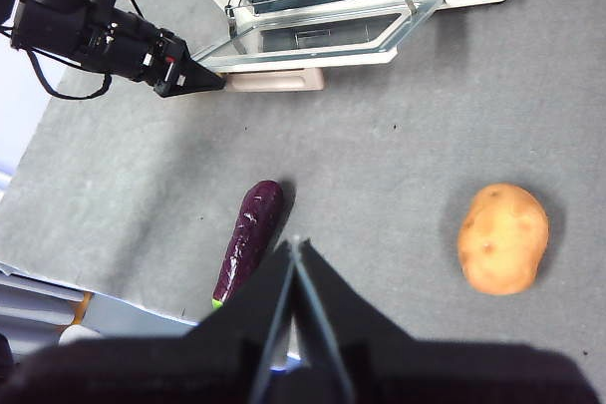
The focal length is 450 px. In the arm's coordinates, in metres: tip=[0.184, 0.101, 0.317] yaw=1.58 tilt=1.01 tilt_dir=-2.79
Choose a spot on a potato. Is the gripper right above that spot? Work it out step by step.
Potato: at (503, 237)
Going straight down, the gripper lands at: (474, 373)
Offset right in the picture: about 0.048 m
Offset up in the picture: about 0.087 m
Picture right, in the arm's axes = (cos(yaw), sin(yaw)) = (cos(1.58), sin(1.58)) = (-0.009, 1.000)
Picture up, in the arm's axes = (-sin(yaw), cos(yaw)) = (-1.000, -0.009)
Move = offset right * picture right + offset up * picture up = 0.048 * (-0.009, 1.000) + 0.087 * (-1.000, -0.009) = (-0.087, 0.047) m
New position = tip + move = (0.184, 0.101) + (-0.087, 0.047) = (0.097, 0.148) m
Distance to move = sqrt((-0.087)^2 + 0.047^2) = 0.099 m
Lined up (within 0.02 m)? 0.099 >= 0.02, so no
